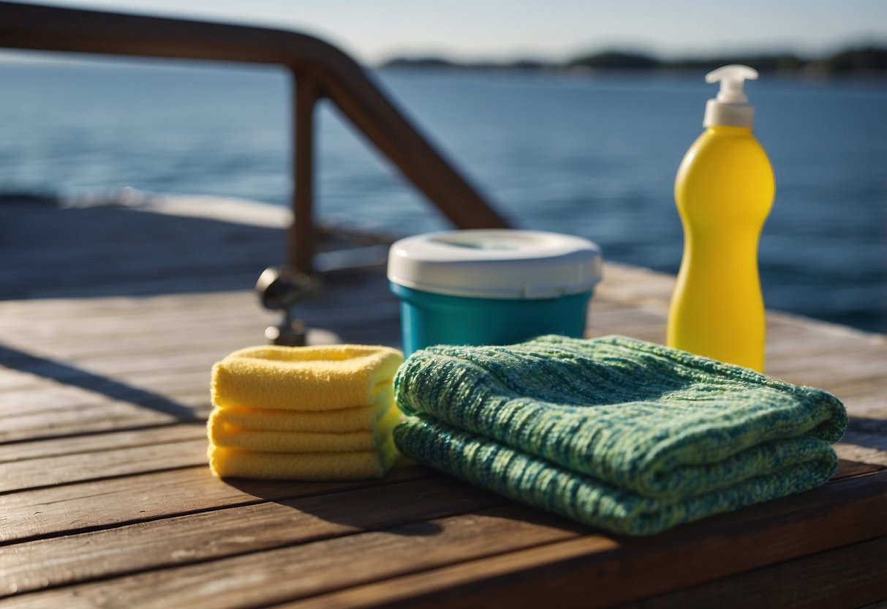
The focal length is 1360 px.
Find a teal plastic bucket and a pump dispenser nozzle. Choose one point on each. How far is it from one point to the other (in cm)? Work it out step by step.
Teal plastic bucket: pixel (491, 287), depth: about 97.2 cm
Pump dispenser nozzle: pixel (730, 98), depth: about 99.2 cm
Gap in the image plane: about 22.3 cm
Depth gap = 99.2 - 97.2 = 2.0 cm
Distance = sqrt(gap in the image plane^2 + depth gap^2) = sqrt(22.3^2 + 2.0^2) = 22.4 cm
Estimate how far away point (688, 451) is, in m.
0.788
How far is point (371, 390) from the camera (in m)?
0.897
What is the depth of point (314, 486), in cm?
90.2
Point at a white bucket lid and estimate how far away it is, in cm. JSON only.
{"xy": [496, 263], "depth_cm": 96.7}
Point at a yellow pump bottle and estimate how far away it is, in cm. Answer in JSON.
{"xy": [721, 230], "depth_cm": 98.4}
